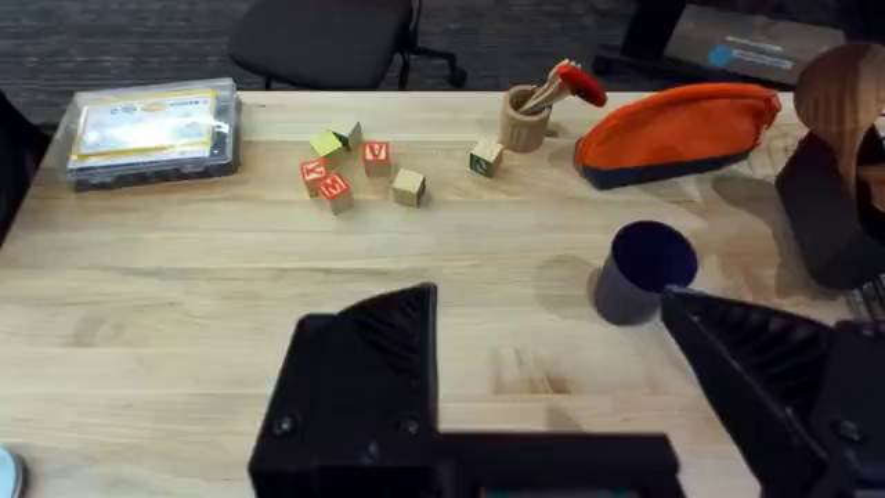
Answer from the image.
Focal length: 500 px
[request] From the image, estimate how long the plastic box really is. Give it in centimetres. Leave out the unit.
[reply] 24.3
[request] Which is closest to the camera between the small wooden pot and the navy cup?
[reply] navy cup
